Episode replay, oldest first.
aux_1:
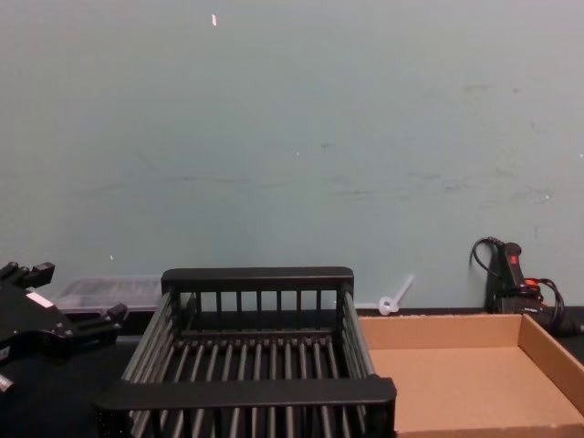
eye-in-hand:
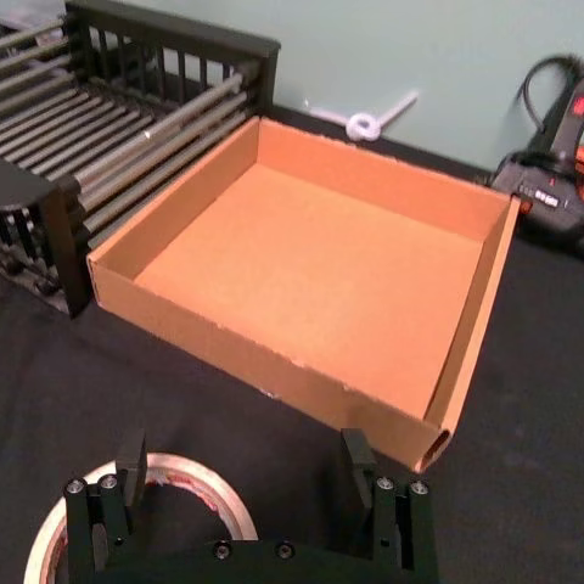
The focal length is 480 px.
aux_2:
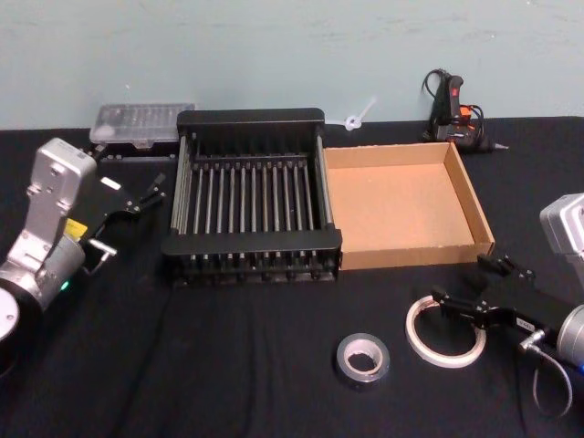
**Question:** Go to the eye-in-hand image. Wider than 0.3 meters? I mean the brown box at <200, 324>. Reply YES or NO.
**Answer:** NO

